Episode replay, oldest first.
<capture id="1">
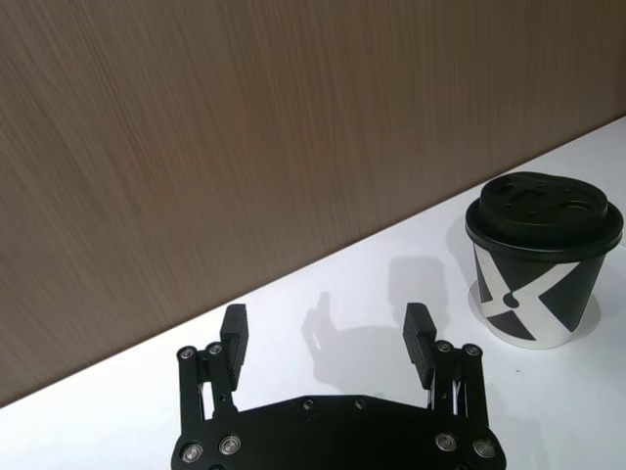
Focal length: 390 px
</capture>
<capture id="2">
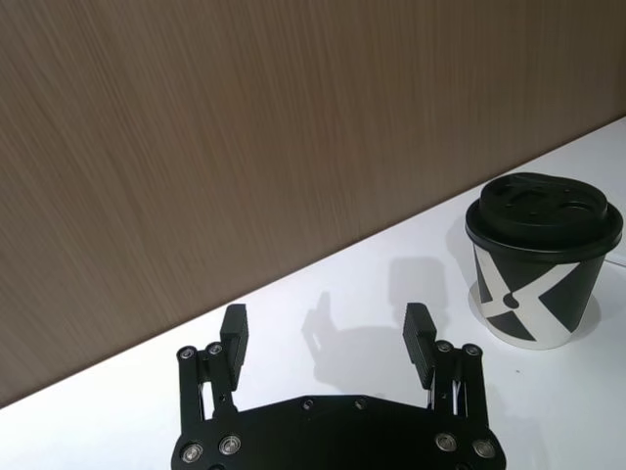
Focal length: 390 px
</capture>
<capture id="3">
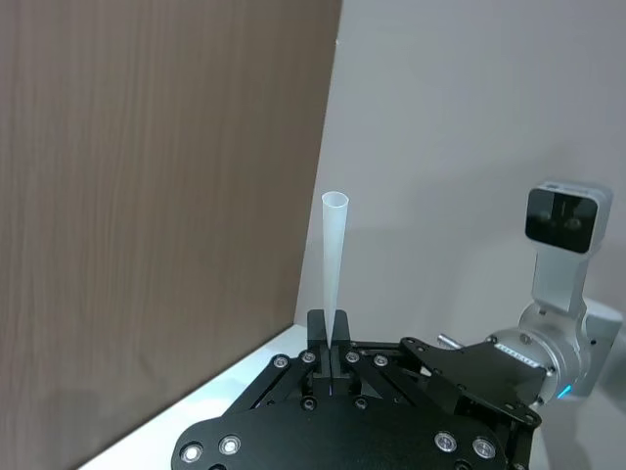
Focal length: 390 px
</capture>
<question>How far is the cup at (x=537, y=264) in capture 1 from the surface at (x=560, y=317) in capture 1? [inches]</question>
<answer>2.2 inches</answer>
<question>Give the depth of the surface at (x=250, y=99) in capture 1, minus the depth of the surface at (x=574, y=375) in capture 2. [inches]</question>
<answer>3.3 inches</answer>
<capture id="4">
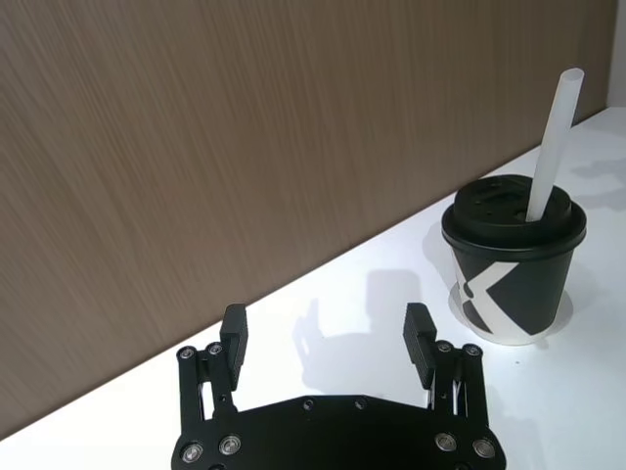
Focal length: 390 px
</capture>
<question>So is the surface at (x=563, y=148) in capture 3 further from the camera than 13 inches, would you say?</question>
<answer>Yes</answer>
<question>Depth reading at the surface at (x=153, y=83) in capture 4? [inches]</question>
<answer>11.7 inches</answer>
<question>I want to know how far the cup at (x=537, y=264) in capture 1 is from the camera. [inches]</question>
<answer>8.8 inches</answer>
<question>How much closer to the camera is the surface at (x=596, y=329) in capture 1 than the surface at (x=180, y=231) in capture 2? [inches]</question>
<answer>3.0 inches</answer>
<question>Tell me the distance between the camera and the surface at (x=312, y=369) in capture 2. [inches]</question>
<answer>12.2 inches</answer>
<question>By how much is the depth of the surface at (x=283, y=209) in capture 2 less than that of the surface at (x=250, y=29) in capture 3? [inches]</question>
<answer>5.1 inches</answer>
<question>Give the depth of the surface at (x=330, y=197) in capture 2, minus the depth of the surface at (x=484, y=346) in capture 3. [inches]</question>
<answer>5.0 inches</answer>
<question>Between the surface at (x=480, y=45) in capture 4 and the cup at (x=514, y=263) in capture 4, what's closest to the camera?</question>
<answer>The cup at (x=514, y=263) in capture 4</answer>
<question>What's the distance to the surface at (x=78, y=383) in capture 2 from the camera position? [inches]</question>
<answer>14.0 inches</answer>
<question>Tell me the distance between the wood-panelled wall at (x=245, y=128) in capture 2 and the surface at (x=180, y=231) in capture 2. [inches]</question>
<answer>4.3 inches</answer>
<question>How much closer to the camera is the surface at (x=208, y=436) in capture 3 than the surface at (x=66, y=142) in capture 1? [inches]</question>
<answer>7.3 inches</answer>
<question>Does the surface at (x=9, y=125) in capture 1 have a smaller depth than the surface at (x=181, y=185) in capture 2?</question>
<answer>Yes</answer>
